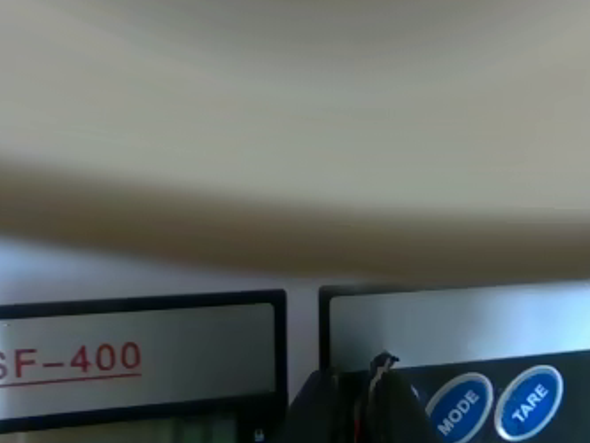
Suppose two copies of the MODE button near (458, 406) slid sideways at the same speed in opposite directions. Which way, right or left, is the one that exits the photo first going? Right
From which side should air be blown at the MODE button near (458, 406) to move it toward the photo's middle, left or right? Right
